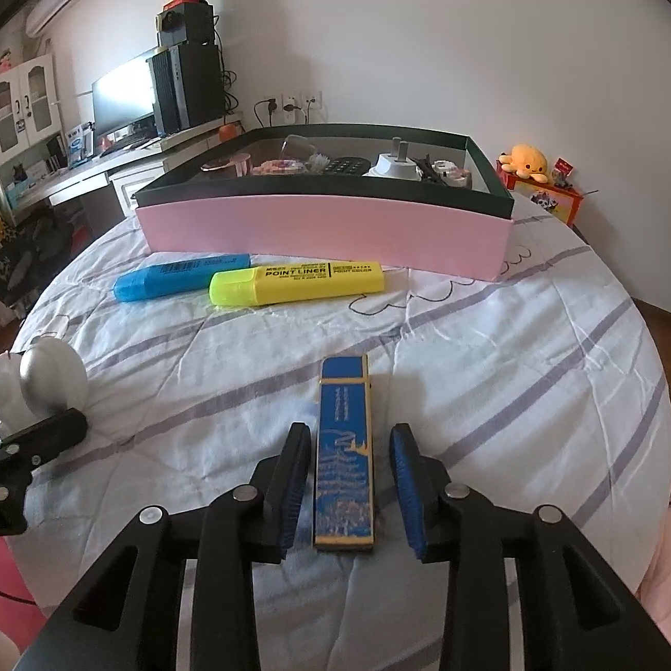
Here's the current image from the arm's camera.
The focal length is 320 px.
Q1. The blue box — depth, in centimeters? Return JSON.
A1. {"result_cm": 10.0}

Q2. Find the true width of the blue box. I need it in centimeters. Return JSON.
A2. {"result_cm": 1.9}

